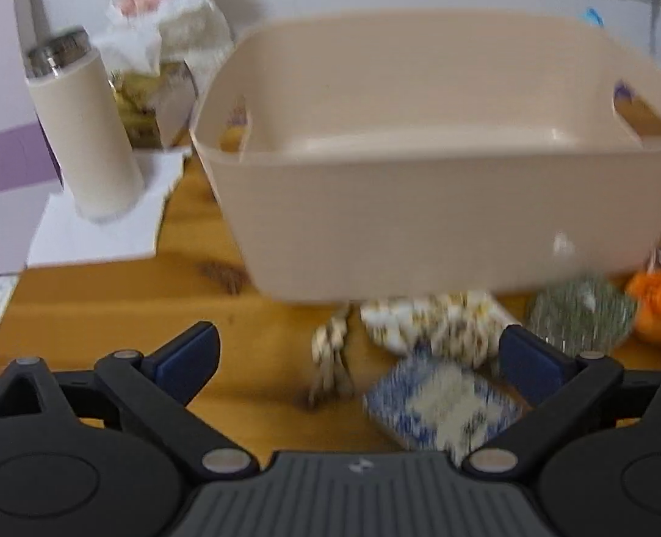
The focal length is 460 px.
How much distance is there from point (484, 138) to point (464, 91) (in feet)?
0.156

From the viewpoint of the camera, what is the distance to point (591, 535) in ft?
0.139

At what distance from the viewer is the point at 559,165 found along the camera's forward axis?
17.6cm

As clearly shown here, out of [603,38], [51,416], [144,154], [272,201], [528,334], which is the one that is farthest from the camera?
[144,154]

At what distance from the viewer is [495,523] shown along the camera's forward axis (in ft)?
0.160

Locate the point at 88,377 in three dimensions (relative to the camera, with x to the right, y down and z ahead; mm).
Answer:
(-55, 26, 91)

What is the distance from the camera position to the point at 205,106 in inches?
9.06

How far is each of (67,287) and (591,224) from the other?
0.355m

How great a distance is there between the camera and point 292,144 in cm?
38.1

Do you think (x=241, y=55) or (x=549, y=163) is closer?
(x=549, y=163)

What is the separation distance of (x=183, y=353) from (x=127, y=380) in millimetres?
32

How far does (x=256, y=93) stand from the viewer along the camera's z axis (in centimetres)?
32.6

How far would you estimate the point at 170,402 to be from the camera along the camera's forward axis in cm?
8.0

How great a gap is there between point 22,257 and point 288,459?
0.783m

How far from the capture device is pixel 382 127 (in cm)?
38.2

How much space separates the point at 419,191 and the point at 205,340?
0.362ft

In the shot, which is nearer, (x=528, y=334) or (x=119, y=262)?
(x=528, y=334)

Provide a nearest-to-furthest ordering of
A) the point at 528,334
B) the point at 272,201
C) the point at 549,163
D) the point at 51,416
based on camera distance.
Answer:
the point at 51,416, the point at 528,334, the point at 549,163, the point at 272,201

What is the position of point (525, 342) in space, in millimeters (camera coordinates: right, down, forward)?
(55, 22, 121)

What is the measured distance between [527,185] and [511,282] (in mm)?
79

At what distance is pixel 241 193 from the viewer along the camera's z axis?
20.2cm

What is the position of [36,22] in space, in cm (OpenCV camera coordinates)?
(-44.1, -33.9, 48.8)

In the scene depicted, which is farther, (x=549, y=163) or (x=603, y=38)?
(x=603, y=38)
